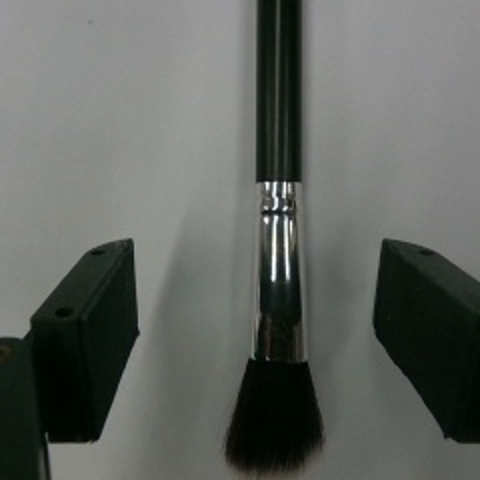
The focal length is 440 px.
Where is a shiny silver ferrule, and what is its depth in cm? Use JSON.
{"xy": [279, 343], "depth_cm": 9.8}
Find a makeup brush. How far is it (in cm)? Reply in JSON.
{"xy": [277, 423], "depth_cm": 10.0}
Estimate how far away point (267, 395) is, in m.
0.099
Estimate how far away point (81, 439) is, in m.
0.070
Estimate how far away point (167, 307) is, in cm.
12.8
